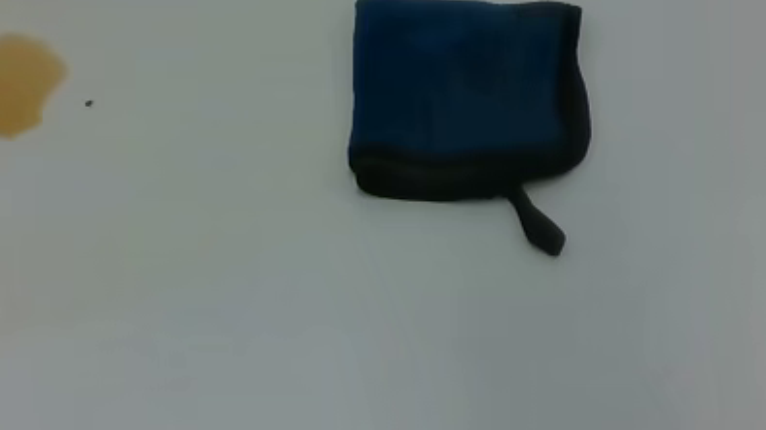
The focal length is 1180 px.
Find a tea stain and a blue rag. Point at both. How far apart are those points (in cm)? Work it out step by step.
Tea stain: at (6, 82), depth ≈ 61.5 cm
Blue rag: at (468, 99), depth ≈ 56.8 cm
Offset in the image plane ≈ 23.4 cm
Depth offset = 61.5 - 56.8 = 4.7 cm
Distance = √(offset in the image plane² + depth offset²) = √(23.4² + 4.7²) = 23.9 cm
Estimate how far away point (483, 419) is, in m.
0.50
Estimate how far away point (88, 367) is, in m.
0.52
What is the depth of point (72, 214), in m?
0.57
